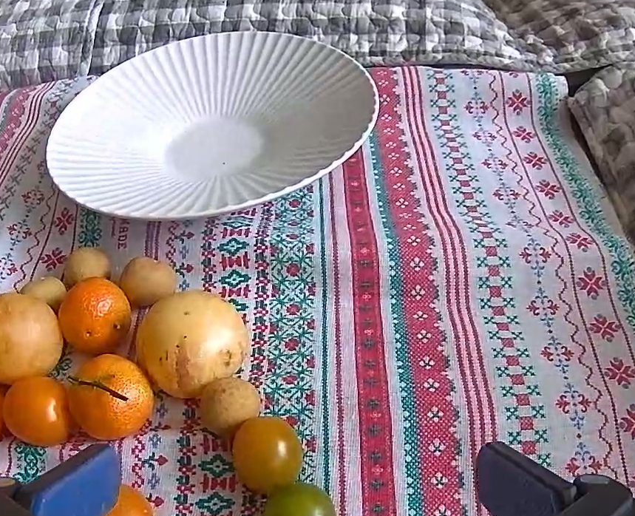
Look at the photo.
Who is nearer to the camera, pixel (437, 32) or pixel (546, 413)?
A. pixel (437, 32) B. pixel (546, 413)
B
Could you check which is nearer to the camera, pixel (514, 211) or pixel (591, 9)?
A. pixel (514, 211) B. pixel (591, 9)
A
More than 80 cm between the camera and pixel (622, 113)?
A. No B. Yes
A
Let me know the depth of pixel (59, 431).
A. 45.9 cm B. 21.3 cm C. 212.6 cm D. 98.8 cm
B
